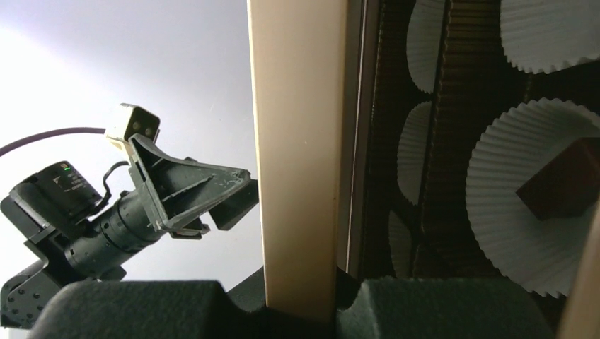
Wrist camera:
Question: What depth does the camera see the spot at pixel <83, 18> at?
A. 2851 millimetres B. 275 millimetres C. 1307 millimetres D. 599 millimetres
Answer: D.

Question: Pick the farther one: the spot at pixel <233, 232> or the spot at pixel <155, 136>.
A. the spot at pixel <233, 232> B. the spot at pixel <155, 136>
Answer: A.

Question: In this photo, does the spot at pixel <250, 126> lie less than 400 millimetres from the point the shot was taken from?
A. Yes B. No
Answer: B.

